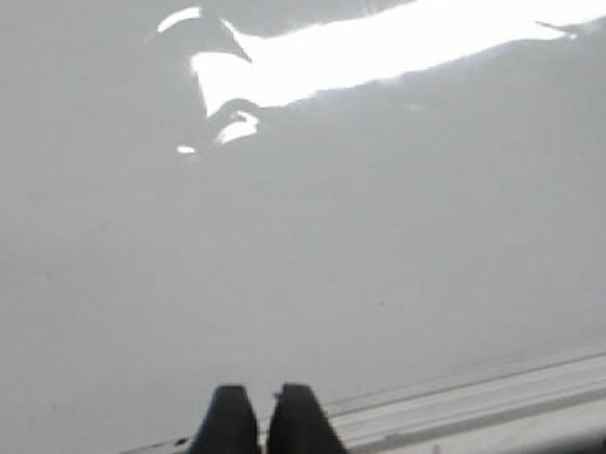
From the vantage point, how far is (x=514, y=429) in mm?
155

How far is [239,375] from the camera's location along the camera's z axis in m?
0.181

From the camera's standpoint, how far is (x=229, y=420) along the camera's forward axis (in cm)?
9.9

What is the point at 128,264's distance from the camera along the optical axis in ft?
0.619

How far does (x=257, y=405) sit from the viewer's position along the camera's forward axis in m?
0.105

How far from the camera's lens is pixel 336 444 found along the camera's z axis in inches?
3.77

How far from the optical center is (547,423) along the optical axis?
0.155 metres
